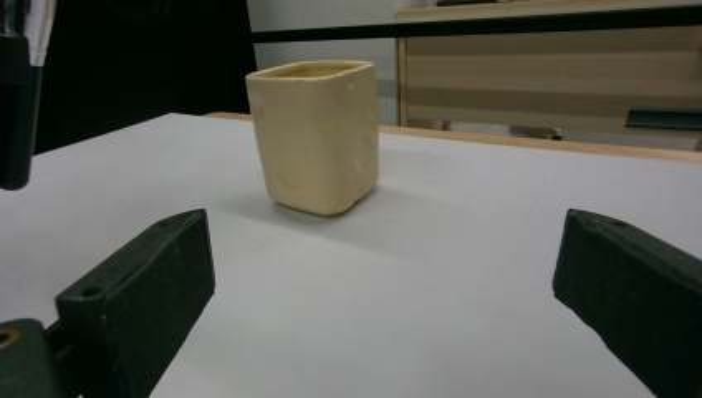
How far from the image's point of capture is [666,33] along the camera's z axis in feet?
3.363

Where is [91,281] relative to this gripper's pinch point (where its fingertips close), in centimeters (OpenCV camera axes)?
(-5.3, 0.7, -5.2)

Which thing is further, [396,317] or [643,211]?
[643,211]

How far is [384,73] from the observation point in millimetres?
1503

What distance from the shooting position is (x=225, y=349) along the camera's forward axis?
182mm

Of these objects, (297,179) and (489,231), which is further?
(297,179)

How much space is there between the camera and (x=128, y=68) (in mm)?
1347

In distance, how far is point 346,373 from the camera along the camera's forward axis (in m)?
0.165

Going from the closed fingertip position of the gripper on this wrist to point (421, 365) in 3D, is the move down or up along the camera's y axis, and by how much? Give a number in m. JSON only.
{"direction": "down", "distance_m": 0.071}

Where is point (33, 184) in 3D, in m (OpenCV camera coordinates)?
(-0.357, -0.015, 0.403)

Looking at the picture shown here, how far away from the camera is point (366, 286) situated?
0.709ft

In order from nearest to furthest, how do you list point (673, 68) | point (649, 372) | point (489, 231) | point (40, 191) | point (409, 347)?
1. point (649, 372)
2. point (409, 347)
3. point (489, 231)
4. point (40, 191)
5. point (673, 68)

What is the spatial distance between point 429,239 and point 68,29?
1.476 m

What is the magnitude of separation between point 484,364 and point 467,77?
54.27 inches

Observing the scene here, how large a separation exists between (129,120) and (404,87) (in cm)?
110.2

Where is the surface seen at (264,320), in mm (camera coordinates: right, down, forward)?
(-47, 67, 197)

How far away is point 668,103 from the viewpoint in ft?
3.608

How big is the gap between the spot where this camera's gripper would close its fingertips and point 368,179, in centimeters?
19.3

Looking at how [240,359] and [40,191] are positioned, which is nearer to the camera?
[240,359]

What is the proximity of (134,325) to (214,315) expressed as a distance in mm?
152

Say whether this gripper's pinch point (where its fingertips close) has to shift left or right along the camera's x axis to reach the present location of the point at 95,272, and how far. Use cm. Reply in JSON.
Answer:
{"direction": "left", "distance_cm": 5.4}

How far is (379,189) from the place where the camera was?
328 millimetres

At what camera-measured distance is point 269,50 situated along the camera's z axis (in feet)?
5.647

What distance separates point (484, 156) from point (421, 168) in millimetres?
73

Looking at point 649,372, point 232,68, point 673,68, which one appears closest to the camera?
point 649,372

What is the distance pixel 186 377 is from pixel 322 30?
1.245m

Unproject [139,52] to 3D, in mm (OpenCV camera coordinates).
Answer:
(-807, -560, 1371)
